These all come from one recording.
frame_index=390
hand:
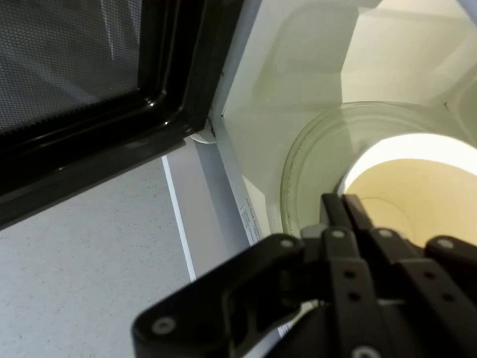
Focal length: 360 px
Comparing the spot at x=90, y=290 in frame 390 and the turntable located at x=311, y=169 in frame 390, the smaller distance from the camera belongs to the turntable located at x=311, y=169 in frame 390.
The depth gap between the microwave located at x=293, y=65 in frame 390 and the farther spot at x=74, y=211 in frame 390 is 51 cm.
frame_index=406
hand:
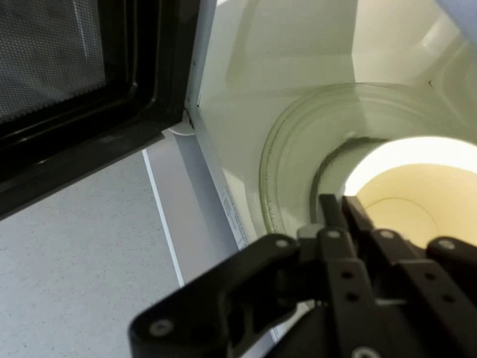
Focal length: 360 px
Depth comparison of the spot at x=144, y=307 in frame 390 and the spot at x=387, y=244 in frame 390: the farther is the spot at x=144, y=307 in frame 390.
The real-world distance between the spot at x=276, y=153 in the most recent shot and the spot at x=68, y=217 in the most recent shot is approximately 66 cm.
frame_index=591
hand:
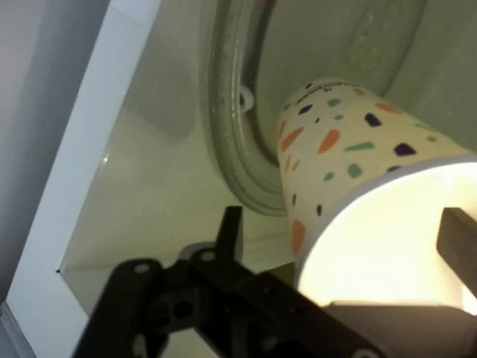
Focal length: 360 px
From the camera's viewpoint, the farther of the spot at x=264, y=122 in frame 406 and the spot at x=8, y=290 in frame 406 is the spot at x=8, y=290 in frame 406.
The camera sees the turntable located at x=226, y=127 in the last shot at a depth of 18 cm.
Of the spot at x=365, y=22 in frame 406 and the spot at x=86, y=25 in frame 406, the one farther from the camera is the spot at x=365, y=22 in frame 406.
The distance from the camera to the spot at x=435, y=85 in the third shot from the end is 39 cm.
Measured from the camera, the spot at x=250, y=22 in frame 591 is 16 cm away.
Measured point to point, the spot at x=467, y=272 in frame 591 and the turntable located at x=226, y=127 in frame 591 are 12 cm apart.
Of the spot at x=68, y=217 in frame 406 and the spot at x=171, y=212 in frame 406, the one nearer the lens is the spot at x=171, y=212 in frame 406.
